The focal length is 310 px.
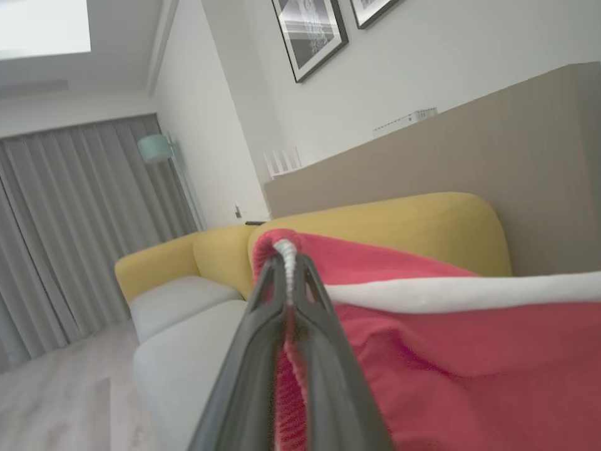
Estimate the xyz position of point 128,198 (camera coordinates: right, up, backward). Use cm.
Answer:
(-182.3, 29.1, -318.0)

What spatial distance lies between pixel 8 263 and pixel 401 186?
340.2cm

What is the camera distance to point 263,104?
1.96 metres

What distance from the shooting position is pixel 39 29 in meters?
1.99

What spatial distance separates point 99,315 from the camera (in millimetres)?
2950

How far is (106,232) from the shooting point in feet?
10.00

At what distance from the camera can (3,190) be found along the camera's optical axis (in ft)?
8.58

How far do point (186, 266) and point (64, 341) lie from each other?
152.5 centimetres

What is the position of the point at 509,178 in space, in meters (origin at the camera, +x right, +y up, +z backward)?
(0.544, 0.121, -0.814)

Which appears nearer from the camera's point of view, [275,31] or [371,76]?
[371,76]

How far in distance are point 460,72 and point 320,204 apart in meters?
0.75

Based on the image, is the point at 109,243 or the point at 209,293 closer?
the point at 209,293

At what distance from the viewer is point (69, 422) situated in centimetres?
143.4

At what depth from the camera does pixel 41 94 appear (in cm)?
272.3

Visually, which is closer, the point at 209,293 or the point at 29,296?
the point at 209,293

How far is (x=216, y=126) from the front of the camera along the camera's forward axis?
7.094ft

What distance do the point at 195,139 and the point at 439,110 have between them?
2044 millimetres

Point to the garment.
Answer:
(481,350)
